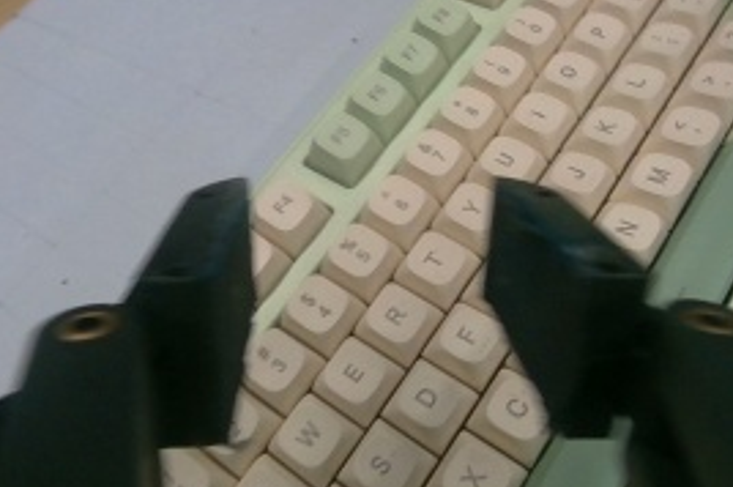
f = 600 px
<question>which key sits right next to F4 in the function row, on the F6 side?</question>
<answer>The green F5 key is next to F4, across a small gap.</answer>
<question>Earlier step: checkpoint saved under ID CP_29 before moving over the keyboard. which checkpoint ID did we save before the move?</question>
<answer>CP_29</answer>
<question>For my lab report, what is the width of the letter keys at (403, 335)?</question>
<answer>~0.6 in</answer>
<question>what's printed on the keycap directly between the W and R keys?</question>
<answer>It's marked with a dark letter E.</answer>
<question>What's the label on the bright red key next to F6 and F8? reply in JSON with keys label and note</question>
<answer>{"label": "F7", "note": "the key between F6 and F8 is green, not red"}</answer>
